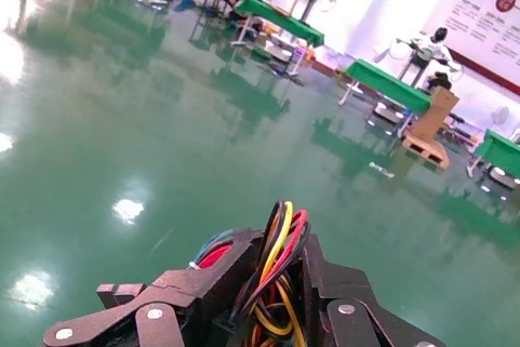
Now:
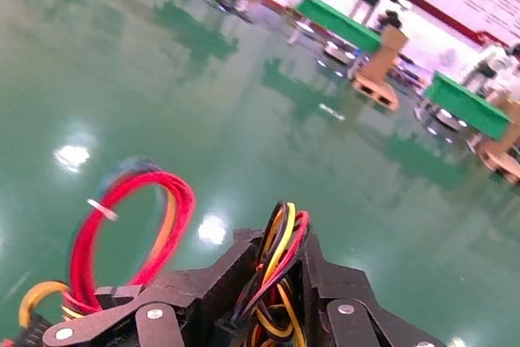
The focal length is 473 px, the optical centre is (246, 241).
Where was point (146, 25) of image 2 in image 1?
[203, 89]
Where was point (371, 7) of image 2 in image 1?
[420, 69]
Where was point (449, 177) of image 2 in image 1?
[505, 236]
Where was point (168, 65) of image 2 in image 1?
[223, 126]
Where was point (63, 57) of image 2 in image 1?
[128, 120]
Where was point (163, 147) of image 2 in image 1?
[217, 203]
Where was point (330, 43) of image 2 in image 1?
[379, 104]
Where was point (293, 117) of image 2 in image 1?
[342, 174]
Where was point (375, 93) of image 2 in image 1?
[425, 151]
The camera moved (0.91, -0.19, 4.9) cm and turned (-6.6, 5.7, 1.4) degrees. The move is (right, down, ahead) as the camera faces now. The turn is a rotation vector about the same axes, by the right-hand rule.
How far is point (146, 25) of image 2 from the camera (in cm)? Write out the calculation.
Match in image 1: (203, 89)
Lens distortion: small
With the camera's turn undone = (203, 89) rotated by (6.6, -5.7, -1.4) degrees = (147, 25)
Disparity in x = 147 - 146 = 1 px, too small to triangulate
Depth: about 412.7 cm
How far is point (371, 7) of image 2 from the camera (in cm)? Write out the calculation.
Match in image 1: (420, 69)
Lens distortion: small
With the camera's turn undone = (420, 69) rotated by (6.6, -5.7, -1.4) degrees = (371, 7)
Disparity in x = 371 - 371 = 0 px, too small to triangulate
Depth: about 682.7 cm
